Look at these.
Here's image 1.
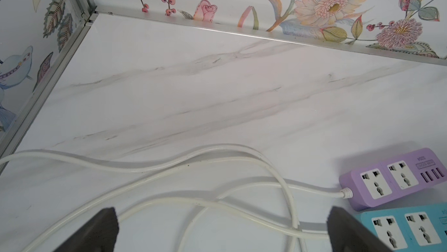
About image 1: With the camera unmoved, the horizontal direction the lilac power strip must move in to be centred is left.
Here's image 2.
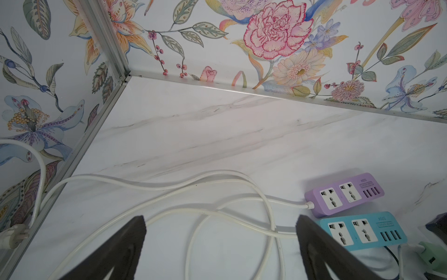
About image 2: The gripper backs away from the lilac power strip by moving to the left.
